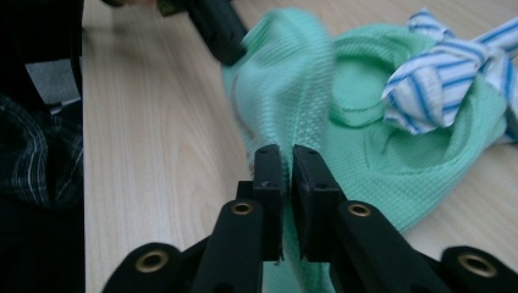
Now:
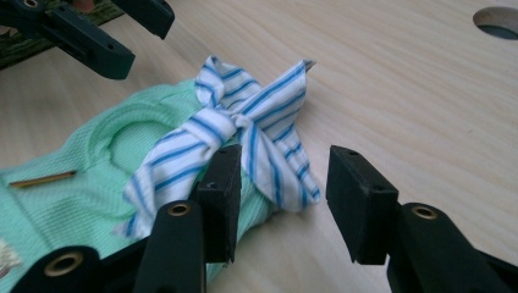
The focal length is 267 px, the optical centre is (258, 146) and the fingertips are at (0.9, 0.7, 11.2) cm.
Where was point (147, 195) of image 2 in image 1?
[433, 92]
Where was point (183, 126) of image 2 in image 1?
[437, 48]
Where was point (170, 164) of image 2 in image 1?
[442, 72]
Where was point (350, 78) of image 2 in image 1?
out of view
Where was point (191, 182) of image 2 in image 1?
[467, 88]
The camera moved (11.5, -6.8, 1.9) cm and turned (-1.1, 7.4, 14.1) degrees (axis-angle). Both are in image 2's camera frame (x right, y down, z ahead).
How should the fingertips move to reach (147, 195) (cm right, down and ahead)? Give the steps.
Match in image 1: (433, 92)
Lens distortion: small
Corrected for the turn = (433, 92) rotated by (1.1, -7.4, -14.1) degrees = (371, 56)
Shift in x = 371 - 147 = 224 px
Pixels from centre = 371 - 258 = 113 px
Depth = (focal length × move right - pixels from centre × move ahead) / shift = (267 × 11.5 - 113 × 1.9) / 224 = (3070.5 - 214.7) / 224 = 2855.8 / 224 = 12.7 cm
Right of the camera = (x - centre x) × depth / focal length = (147 - 258) × 12.7 / 267 = -5.3 cm
Down from the camera = (y - centre y) × depth / focal length = (195 - 146) × 12.7 / 267 = 2.3 cm
Offset = (right, down, depth) - fingertips = (-5.3, 2.3, 12.7) - (0.9, 0.7, 11.2) = (-6.2, 1.6, 1.5) cm
Between the fingers? no
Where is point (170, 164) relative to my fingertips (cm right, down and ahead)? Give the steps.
Match in image 1: (442, 72)
Lens distortion: small
Corrected for the turn = (442, 72) rotated by (1.1, -7.4, -14.1) degrees = (374, 36)
Shift in x = 374 - 170 = 204 px
Pixels from centre = 374 - 258 = 116 px
Depth = (focal length × move right - pixels from centre × move ahead) / shift = (267 × 11.5 - 116 × 1.9) / 204 = (3070.5 - 220.4) / 204 = 2850.1 / 204 = 14.0 cm
Right of the camera = (x - centre x) × depth / focal length = (170 - 258) × 14.0 / 267 = -4.6 cm
Down from the camera = (y - centre y) × depth / focal length = (164 - 146) × 14.0 / 267 = 0.9 cm
Offset = (right, down, depth) - fingertips = (-4.6, 0.9, 14.0) - (0.9, 0.7, 11.2) = (-5.5, 0.2, 2.8) cm
Between the fingers? no
